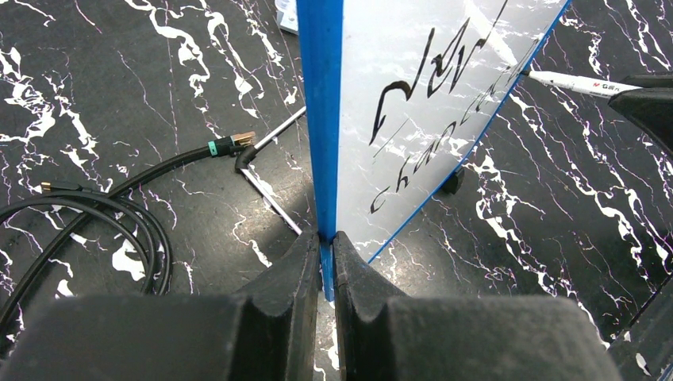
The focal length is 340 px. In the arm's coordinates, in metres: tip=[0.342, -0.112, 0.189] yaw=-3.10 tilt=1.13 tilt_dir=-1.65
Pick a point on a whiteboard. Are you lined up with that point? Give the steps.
Whiteboard: pixel (438, 55)
Going straight down, the gripper lands at: (324, 234)
Offset right in the image ≈ 0.014 m
Offset up in the image ≈ 0.040 m
Image right, in the arm's axes = (cos(yaw), sin(yaw)) = (cos(-3.10), sin(-3.10)) = (-0.999, -0.042)
Image up, in the arm's axes = (-sin(yaw), cos(yaw)) = (0.042, -0.999)
Move = offset right × image right + offset up × image up = 0.014 × (-0.999, -0.042) + 0.040 × (0.042, -0.999) = (-0.012, -0.041) m
Goal = tip + move = (0.342, -0.112) + (-0.012, -0.041) = (0.330, -0.153) m
Length of the move = √((-0.012)² + (-0.041)²) = 0.043 m
Lined up (within 0.02 m)? 0.043 ≥ 0.02, so no
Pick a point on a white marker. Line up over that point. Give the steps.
White marker: pixel (604, 89)
Going straight down, the gripper lands at: (324, 234)
Offset right in the image ≈ 0.187 m
Offset up in the image ≈ 0.100 m
Image right, in the arm's axes = (cos(yaw), sin(yaw)) = (cos(-3.10), sin(-3.10)) = (-0.999, -0.042)
Image up, in the arm's axes = (-sin(yaw), cos(yaw)) = (0.042, -0.999)
Move = offset right × image right + offset up × image up = 0.187 × (-0.999, -0.042) + 0.100 × (0.042, -0.999) = (-0.183, -0.108) m
Goal = tip + move = (0.342, -0.112) + (-0.183, -0.108) = (0.159, -0.220) m
Length of the move = √((-0.183)² + (-0.108)²) = 0.212 m
Already lined up (within 0.02 m)? 0.212 ≥ 0.02, so no
